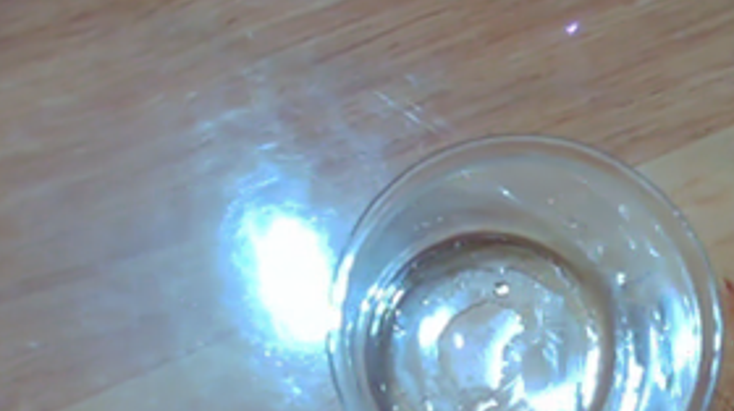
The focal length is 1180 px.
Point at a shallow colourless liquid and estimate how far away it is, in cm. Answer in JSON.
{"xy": [491, 341], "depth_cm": 33.7}
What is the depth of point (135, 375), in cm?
33.8
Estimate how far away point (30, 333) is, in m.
0.339
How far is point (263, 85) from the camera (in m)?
0.346
